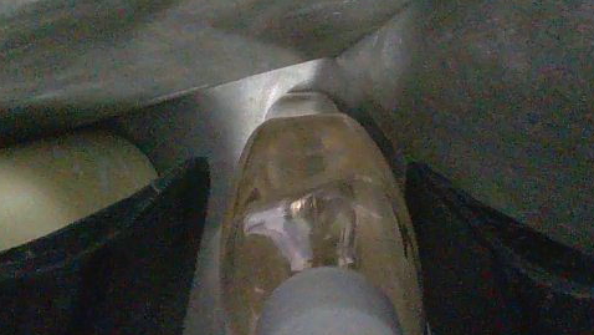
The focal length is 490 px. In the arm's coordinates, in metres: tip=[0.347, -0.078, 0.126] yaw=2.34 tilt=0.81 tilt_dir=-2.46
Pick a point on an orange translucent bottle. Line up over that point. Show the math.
Orange translucent bottle: pixel (319, 221)
Spot straight below the gripper: (316, 173)
Gap right in the picture ≈ -0.003 m
Gap up in the picture ≈ -0.003 m
Picture right, in the arm's axes = (cos(yaw), sin(yaw)) = (cos(2.34), sin(2.34)) = (-0.696, 0.718)
Picture up, in the arm's axes = (-sin(yaw), cos(yaw)) = (-0.718, -0.696)
Move = gap right × picture right + gap up × picture up = -0.003 × (-0.696, 0.718) + (-0.003) × (-0.718, -0.696) = (0.004, 0.000) m
Goal = tip + move = (0.347, -0.078) + (0.004, 0.000) = (0.351, -0.078) m
Length of the move = √(0.004² + 0.000²) = 0.004 m
Already lined up (within 0.02 m)? 0.004 < 0.02, so yes
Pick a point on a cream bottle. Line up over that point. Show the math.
Cream bottle: pixel (21, 196)
Spot straight below the gripper: (316, 173)
Gap right in the picture ≈ -0.090 m
Gap up in the picture ≈ -0.007 m
Picture right, in the arm's axes = (cos(yaw), sin(yaw)) = (cos(2.34), sin(2.34)) = (-0.696, 0.718)
Picture up, in the arm's axes = (-sin(yaw), cos(yaw)) = (-0.718, -0.696)
Move = gap right × picture right + gap up × picture up = -0.090 × (-0.696, 0.718) + (-0.007) × (-0.718, -0.696) = (0.068, -0.060) m
Goal = tip + move = (0.347, -0.078) + (0.068, -0.060) = (0.415, -0.138) m
Length of the move = √(0.068² + (-0.060)²) = 0.091 m
Already lined up (within 0.02 m)? 0.091 ≥ 0.02, so no
